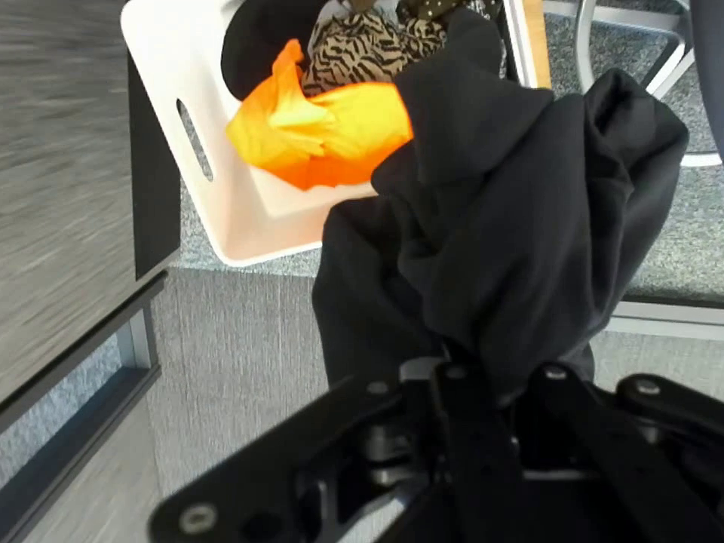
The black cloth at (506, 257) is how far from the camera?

~133 millimeters

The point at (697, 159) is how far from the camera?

~1086 millimeters

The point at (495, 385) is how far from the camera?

~129 millimeters

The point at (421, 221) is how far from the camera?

~151 millimeters

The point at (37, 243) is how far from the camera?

~950 millimeters

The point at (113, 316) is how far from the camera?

~1273 millimeters

